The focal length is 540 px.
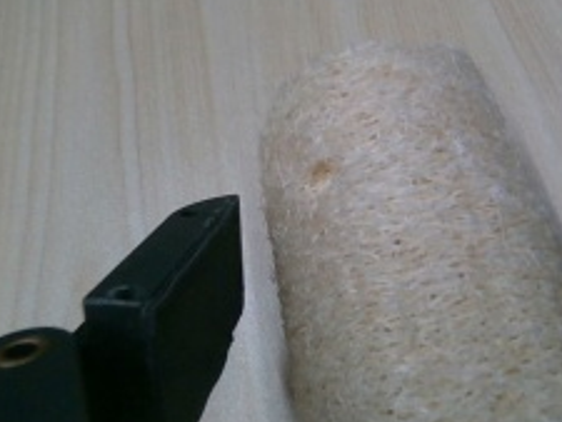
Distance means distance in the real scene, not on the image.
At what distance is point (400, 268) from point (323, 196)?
18 mm

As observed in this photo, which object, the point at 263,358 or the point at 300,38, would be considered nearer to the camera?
the point at 263,358

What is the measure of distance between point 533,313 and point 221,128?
104mm

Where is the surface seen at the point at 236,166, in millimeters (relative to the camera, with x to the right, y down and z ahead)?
(-11, -12, 144)

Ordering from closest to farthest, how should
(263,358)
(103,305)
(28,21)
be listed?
(103,305)
(263,358)
(28,21)

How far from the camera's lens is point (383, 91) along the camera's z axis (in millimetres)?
85

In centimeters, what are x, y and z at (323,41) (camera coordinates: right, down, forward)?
(1.3, -4.9, 15.4)

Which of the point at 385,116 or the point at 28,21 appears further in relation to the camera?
the point at 28,21

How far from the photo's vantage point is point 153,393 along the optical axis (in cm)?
6.9

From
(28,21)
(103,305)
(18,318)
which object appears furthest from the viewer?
(28,21)

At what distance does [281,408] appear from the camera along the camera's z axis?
4.54 inches

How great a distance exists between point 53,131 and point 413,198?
12.4cm

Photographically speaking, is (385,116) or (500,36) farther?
(500,36)

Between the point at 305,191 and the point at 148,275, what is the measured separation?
2.7cm

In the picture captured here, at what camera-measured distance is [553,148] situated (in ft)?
0.399

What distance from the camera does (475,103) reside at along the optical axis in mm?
86

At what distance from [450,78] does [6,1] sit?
170 mm

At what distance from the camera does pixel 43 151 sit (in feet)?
0.537

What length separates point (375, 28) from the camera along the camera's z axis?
0.495ft

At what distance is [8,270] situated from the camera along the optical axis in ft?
0.490

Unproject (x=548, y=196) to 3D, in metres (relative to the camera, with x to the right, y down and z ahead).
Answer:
(0.062, -0.003, 0.117)

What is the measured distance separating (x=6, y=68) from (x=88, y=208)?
0.210ft

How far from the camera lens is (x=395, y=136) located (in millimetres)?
81
